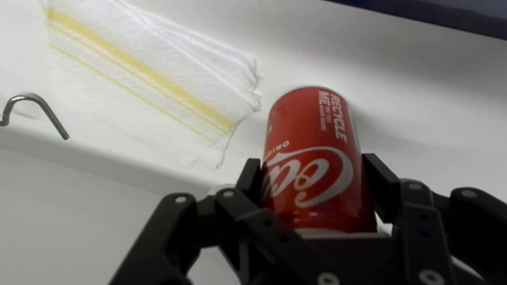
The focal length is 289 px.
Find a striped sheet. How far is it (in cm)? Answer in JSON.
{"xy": [138, 85], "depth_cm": 22.8}
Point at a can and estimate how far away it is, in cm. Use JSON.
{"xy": [311, 154], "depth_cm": 14.2}
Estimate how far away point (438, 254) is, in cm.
7.6
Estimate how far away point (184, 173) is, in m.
0.339
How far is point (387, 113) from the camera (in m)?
0.186
